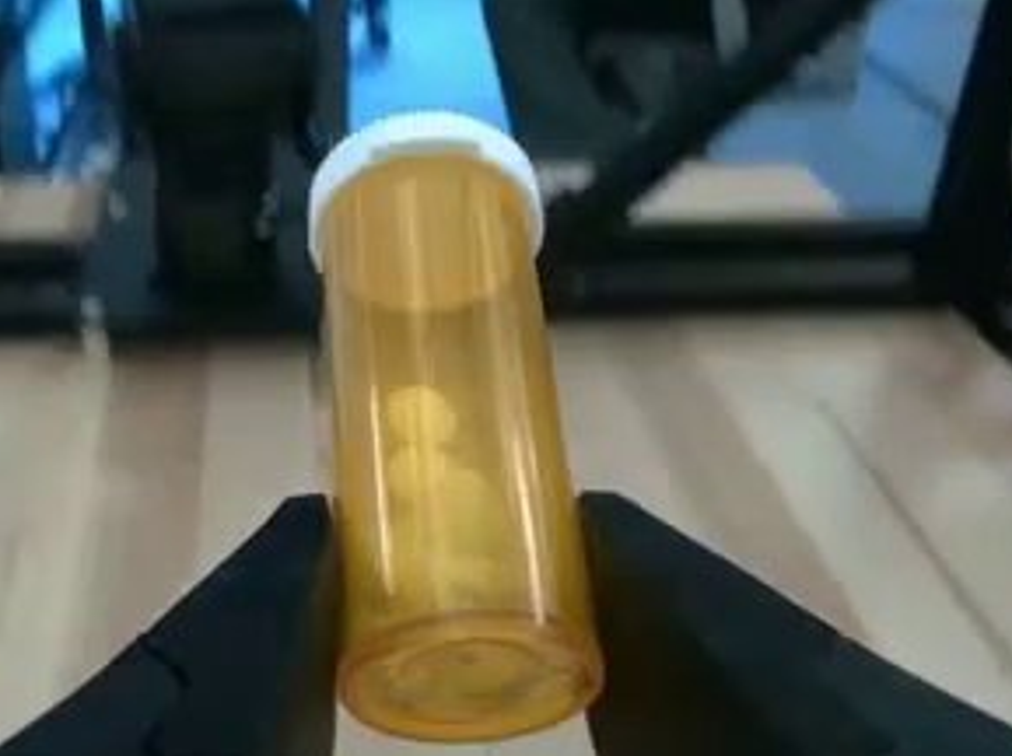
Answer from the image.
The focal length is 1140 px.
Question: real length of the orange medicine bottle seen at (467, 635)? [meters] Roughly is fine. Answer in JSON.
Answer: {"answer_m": 0.06}

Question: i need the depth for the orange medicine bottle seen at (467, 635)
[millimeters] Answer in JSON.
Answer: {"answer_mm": 89}

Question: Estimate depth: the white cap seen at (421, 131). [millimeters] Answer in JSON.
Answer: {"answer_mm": 120}

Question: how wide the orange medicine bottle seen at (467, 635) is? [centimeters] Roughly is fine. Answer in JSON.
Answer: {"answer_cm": 2}

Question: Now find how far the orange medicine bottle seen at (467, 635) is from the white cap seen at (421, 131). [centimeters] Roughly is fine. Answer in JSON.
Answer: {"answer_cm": 6}

